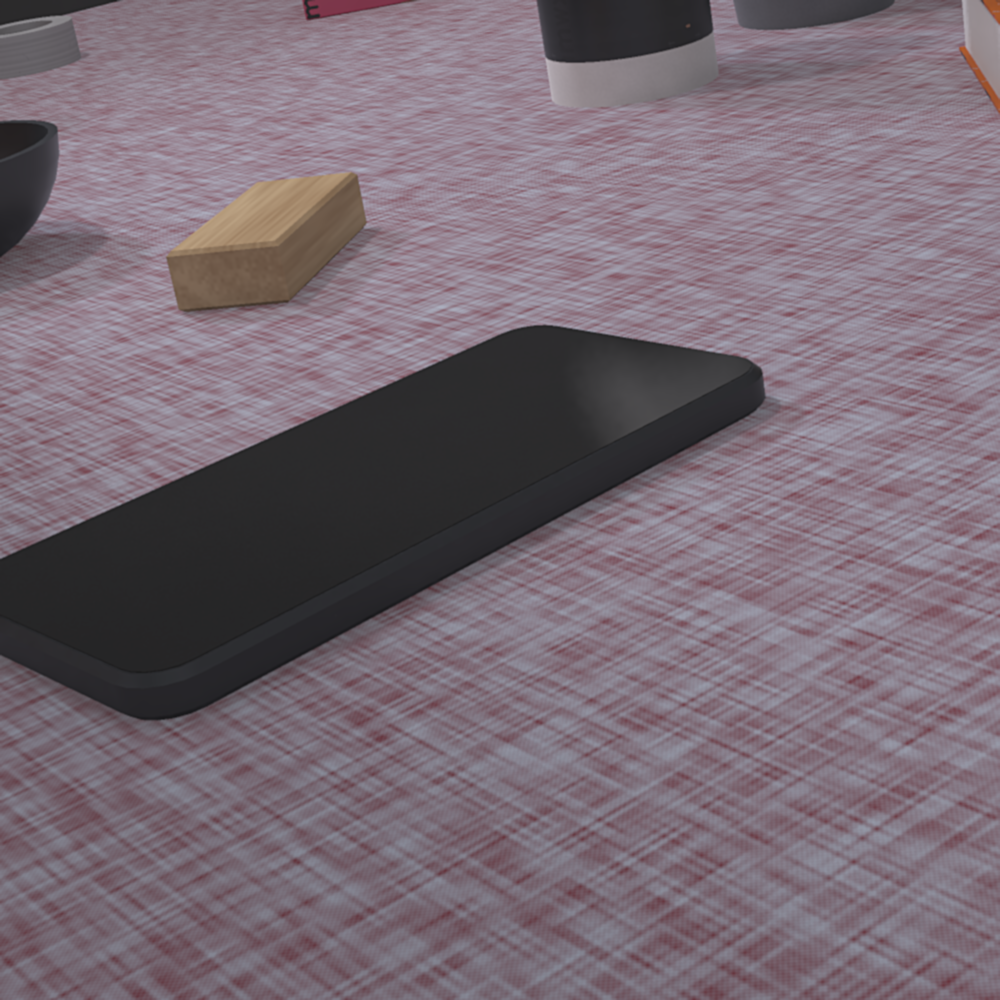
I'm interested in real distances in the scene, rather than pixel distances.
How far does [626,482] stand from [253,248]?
0.570ft

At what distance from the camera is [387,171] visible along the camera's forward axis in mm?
621

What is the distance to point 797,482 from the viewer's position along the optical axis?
0.345m

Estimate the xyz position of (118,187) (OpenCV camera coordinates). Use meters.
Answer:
(-0.128, -0.105, 0.666)

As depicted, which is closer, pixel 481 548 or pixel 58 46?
pixel 481 548

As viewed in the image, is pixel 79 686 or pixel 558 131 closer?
pixel 79 686

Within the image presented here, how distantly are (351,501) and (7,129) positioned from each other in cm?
32.4

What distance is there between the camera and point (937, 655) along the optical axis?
0.920ft

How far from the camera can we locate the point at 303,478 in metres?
0.363

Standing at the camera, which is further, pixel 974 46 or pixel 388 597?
pixel 974 46

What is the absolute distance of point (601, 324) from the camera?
44.4cm

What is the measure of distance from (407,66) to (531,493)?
480 millimetres

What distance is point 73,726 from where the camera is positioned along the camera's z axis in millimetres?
305

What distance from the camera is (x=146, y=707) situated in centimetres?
29.9

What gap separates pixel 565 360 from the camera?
400 mm

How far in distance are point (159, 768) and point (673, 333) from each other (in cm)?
18.3

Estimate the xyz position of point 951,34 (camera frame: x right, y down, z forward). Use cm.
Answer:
(15.3, -15.8, 67.1)
